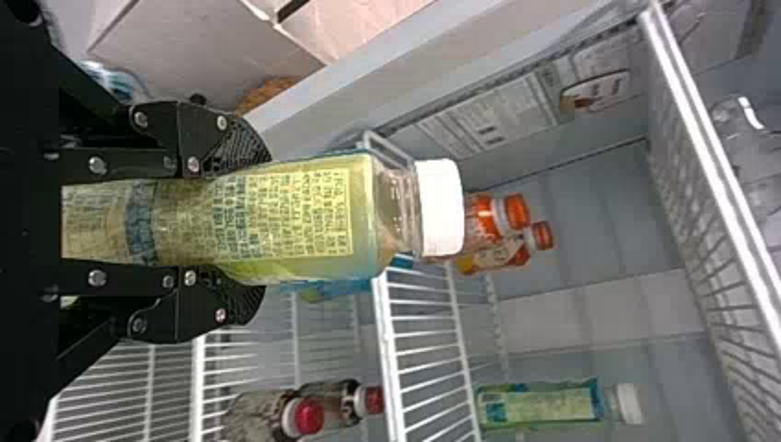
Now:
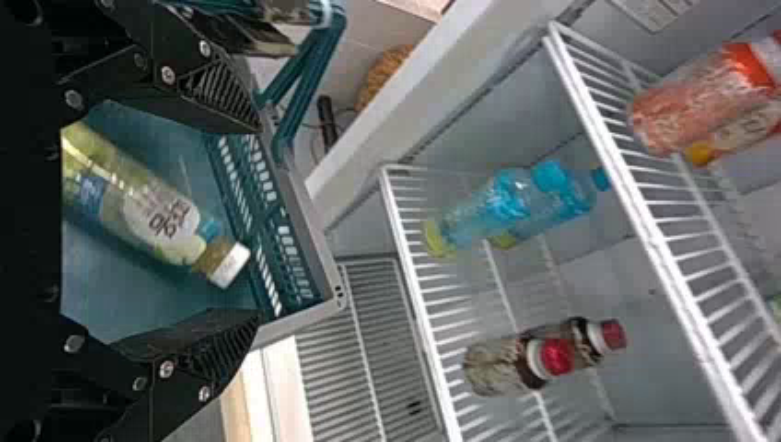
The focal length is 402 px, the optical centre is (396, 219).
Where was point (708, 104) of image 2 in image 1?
hidden
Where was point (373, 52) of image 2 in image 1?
[262, 71]
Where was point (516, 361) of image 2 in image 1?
[272, 417]
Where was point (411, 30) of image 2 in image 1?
[301, 66]
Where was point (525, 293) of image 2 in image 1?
[320, 347]
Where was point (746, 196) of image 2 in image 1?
[500, 302]
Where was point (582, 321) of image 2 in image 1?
[354, 384]
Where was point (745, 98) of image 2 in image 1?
[479, 239]
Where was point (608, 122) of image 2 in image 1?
hidden
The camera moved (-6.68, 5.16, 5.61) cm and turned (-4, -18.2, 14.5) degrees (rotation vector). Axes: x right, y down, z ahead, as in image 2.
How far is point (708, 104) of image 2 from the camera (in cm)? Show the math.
In image 1: hidden, so can't triangulate
Estimated depth ≈ 33.2 cm
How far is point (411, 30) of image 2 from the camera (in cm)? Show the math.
In image 1: (301, 66)
Lens distortion: small
Without the rotation = (301, 66) rotated by (4, 18.2, -14.5) degrees = (390, 52)
Parallax in y = 52 - 30 = 22 px
Pixels from centre = 52 - 219 = -167 px
Depth = (focal length · move down - pixels from centre · move ahead) / parallax = (402 · 5.16 - (-167) · 5.61) / 22 = (2074.32 - (-936.87)) / 22 = 3011.19 / 22 = 136.9 cm
